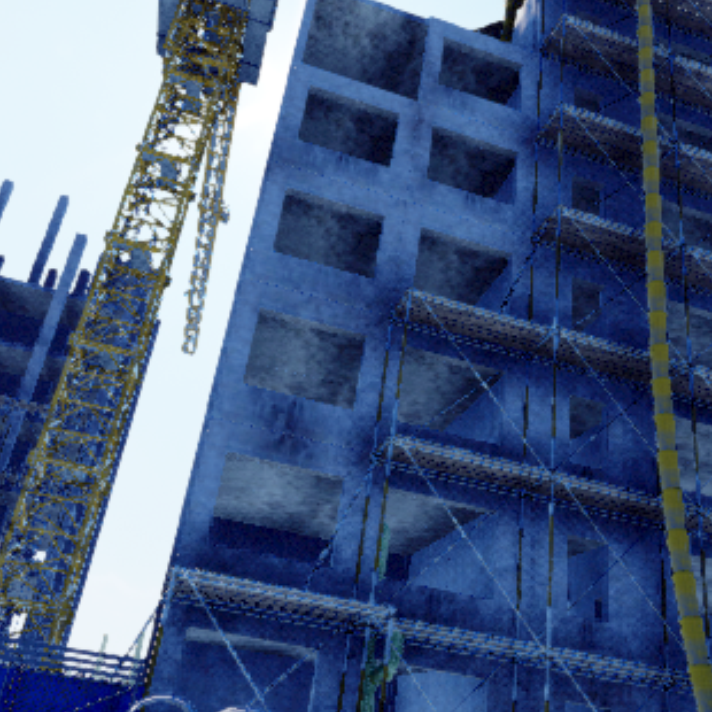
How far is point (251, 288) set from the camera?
63.1ft

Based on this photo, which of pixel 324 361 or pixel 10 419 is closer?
pixel 324 361

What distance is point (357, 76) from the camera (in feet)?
91.8

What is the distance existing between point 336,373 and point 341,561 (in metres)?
7.36

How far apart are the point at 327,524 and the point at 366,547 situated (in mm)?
6502

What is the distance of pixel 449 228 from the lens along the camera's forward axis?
21.9m

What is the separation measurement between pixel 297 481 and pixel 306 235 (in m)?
8.09

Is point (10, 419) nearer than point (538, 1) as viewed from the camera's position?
No

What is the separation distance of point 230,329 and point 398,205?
6.52 meters

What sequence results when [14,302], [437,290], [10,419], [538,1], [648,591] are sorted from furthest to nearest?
[14,302], [10,419], [538,1], [437,290], [648,591]

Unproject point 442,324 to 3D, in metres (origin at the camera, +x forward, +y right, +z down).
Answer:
(18.13, 2.12, -0.72)

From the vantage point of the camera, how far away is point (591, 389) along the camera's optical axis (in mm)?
20760

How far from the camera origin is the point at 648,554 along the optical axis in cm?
1894

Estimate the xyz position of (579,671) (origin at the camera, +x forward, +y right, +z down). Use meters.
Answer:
(17.06, 5.34, 7.55)

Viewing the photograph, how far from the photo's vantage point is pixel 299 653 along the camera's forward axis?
21.4 m

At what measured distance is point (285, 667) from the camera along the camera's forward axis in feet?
74.8

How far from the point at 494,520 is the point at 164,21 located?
33.3m

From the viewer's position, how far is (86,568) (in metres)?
51.9

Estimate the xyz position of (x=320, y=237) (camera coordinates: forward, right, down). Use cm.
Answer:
(2352, -112, -368)

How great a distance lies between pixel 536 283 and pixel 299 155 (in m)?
7.85

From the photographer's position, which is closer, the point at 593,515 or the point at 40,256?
the point at 593,515

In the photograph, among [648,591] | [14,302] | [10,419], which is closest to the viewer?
[648,591]

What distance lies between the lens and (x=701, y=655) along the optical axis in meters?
14.6
